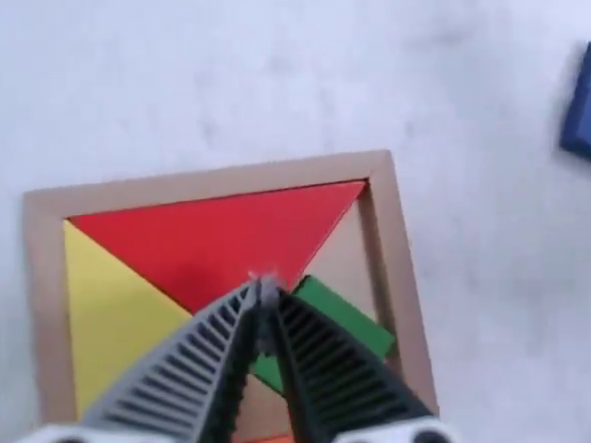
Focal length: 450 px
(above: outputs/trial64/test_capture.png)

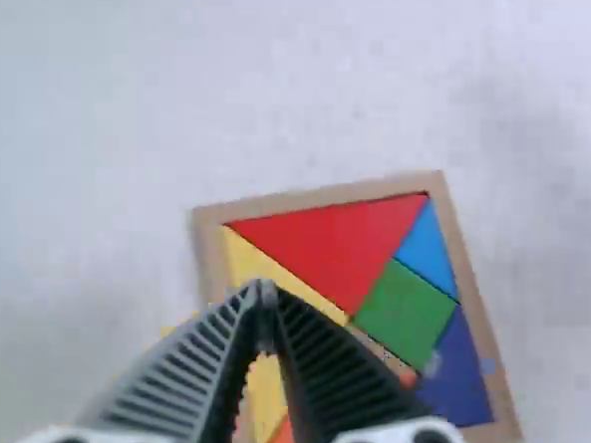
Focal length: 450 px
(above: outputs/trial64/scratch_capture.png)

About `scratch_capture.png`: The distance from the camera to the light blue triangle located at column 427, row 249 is 20 cm.
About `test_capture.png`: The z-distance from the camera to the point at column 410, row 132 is 16 cm.
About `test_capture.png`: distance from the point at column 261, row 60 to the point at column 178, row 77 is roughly 3 cm
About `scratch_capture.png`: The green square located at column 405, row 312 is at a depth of 19 cm.
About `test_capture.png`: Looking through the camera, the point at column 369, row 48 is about 16 cm away.
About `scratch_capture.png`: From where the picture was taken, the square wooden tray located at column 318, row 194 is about 20 cm away.
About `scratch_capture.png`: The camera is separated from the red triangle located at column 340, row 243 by 20 cm.
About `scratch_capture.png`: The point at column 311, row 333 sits 11 cm from the camera.
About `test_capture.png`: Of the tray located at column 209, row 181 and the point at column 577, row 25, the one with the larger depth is the point at column 577, row 25.
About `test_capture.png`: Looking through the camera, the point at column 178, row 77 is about 15 cm away.
